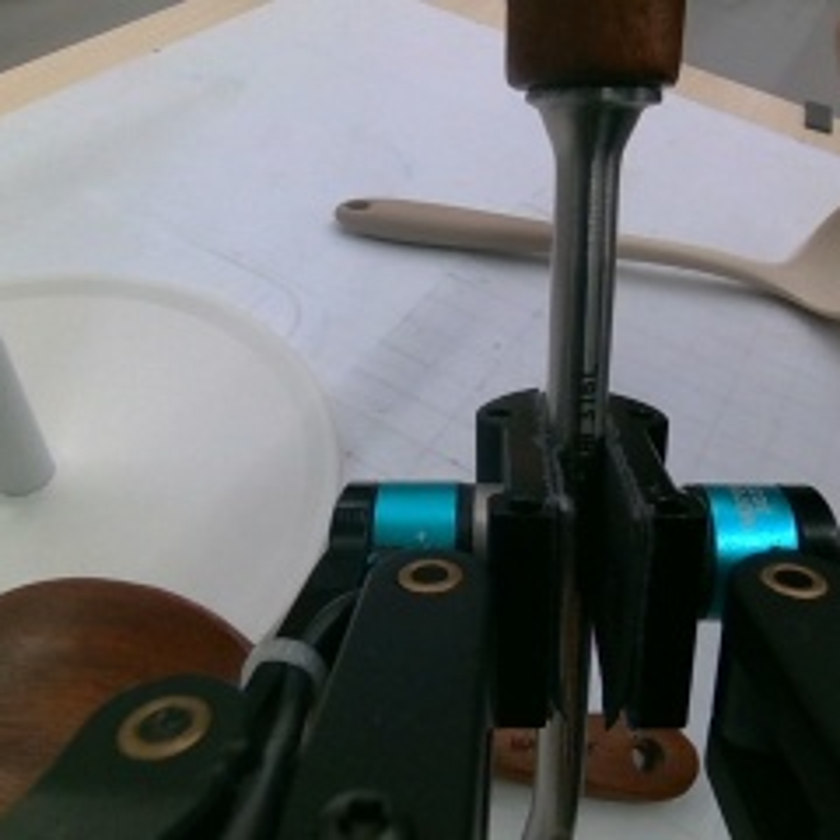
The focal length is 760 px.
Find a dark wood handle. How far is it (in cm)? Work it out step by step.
Position in the image: (579, 43)
Edge pixels: (509, 45), (680, 45)
Size in pixels = 680 - 509 = 171 px
True size ≈ 2.0 cm
Depth = focal length · true size / size in pixels = 760 · 2.0 / 171 = 8.9 cm
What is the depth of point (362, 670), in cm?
5.9
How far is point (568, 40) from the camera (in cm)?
8.5
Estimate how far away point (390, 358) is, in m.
0.33
